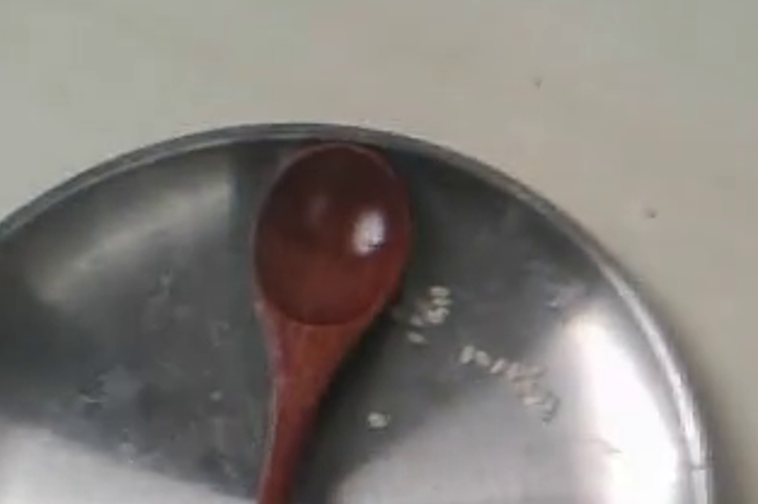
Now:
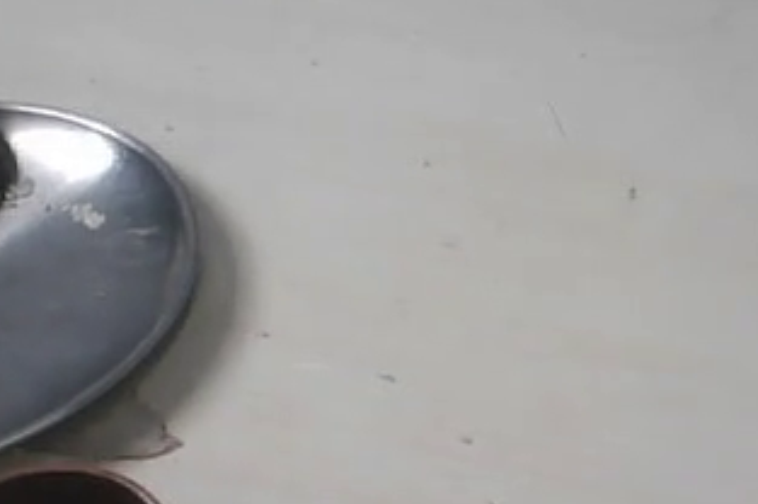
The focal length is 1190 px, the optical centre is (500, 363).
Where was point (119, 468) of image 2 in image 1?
out of view
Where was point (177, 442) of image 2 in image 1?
out of view
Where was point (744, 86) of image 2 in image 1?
out of view
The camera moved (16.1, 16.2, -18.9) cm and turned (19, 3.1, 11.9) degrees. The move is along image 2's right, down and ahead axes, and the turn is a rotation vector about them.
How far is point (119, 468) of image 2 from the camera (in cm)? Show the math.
Same point in image 1: out of view, so can't triangulate
Estimated depth: about 39.4 cm
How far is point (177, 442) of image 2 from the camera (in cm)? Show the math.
Same point in image 1: out of view, so can't triangulate
Estimated depth: about 40.2 cm
